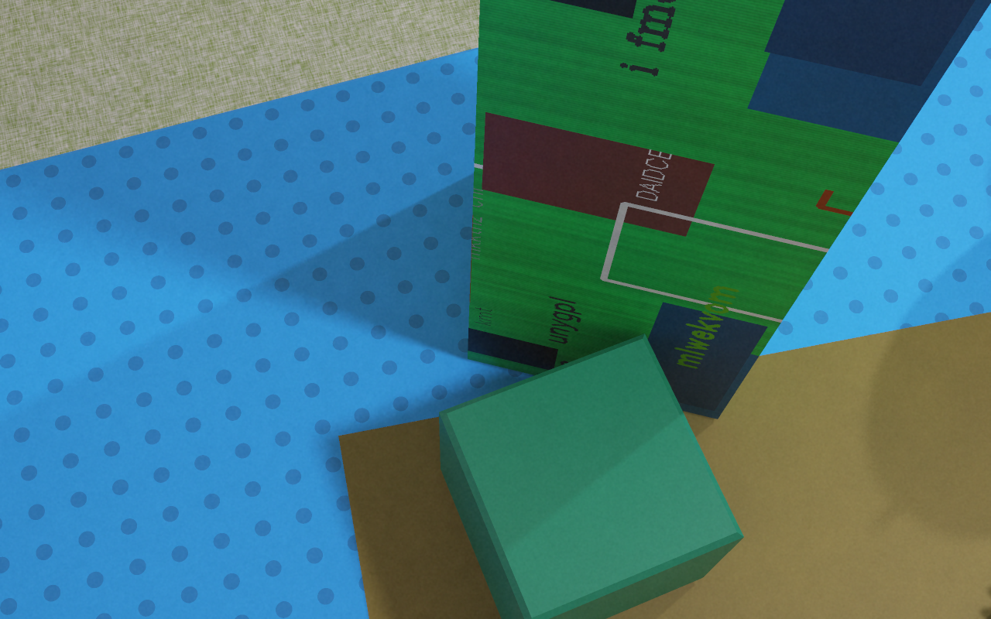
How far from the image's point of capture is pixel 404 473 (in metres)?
0.331

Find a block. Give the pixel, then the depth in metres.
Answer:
(584, 488), 0.278 metres

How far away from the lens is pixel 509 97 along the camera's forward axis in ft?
0.713

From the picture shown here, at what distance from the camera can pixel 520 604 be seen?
269mm

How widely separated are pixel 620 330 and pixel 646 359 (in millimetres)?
13

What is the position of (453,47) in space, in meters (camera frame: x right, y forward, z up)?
(-0.042, 1.234, 0.260)

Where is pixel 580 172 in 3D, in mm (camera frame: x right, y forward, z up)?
(16, 235, 26)

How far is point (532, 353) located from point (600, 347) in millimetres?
23

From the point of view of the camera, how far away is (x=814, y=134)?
20.5cm

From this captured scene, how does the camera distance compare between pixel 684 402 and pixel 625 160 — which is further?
pixel 684 402

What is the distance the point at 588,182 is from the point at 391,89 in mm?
154

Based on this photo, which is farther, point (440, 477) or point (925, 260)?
point (925, 260)

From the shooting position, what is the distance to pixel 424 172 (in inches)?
14.43

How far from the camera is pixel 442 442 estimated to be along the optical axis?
0.302m

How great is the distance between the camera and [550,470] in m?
0.279

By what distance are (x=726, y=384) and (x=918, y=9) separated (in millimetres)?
155

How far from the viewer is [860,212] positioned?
1.202 ft
